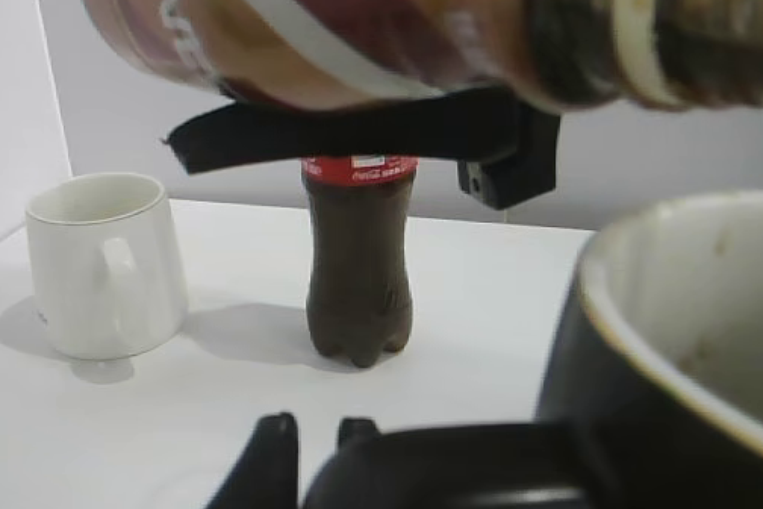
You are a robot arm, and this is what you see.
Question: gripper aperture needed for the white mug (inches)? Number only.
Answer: 3.4

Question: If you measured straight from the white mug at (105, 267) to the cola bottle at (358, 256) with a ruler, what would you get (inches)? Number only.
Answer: 5.6

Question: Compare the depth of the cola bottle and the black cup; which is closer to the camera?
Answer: black cup

